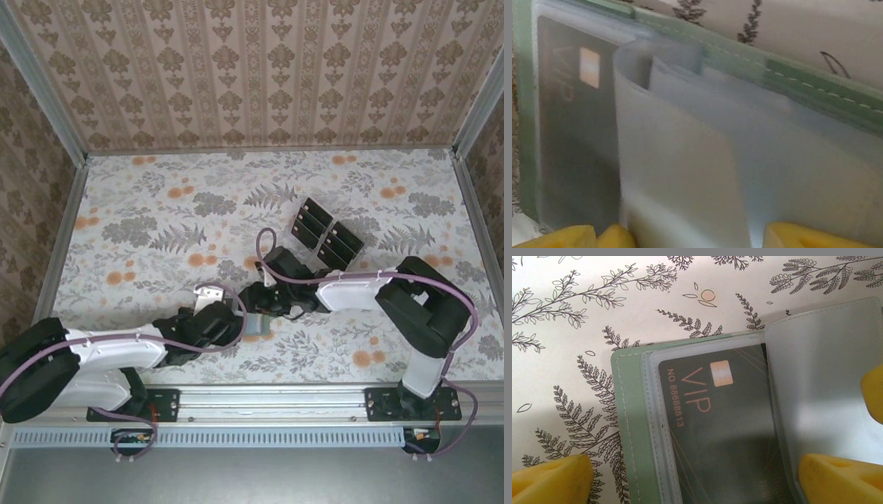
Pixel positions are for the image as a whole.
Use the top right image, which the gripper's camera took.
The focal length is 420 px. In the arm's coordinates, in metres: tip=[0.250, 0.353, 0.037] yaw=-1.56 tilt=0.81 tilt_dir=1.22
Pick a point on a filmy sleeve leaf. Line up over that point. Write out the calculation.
Filmy sleeve leaf: at (683, 180)
Spot straight below the gripper: (709, 225)
Gap right in the image ≈ -0.008 m
Gap up in the image ≈ 0.010 m
Image right, in the arm's axes = (cos(yaw), sin(yaw)) = (cos(-1.56), sin(-1.56)) = (0.011, -1.000)
Image up, in the arm's axes = (-sin(yaw), cos(yaw)) = (1.000, 0.011)
Move = gap right × image right + gap up × image up = -0.008 × (0.011, -1.000) + 0.010 × (1.000, 0.011) = (0.010, 0.008) m
Goal = tip + move = (0.250, 0.353) + (0.010, 0.008) = (0.260, 0.361) m
Distance to move = √(0.010² + 0.008²) = 0.013 m
Lined up to begin with (within 0.02 m)? 0.013 < 0.02, so yes
